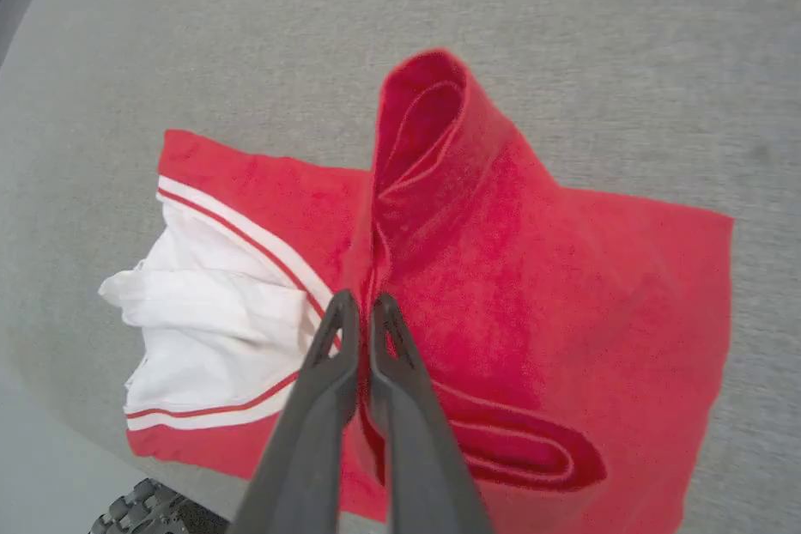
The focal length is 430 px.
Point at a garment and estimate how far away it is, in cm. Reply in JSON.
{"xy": [571, 300], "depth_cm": 14.8}
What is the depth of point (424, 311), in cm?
14.2
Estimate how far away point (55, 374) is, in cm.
33.9
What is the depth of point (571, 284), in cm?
14.9
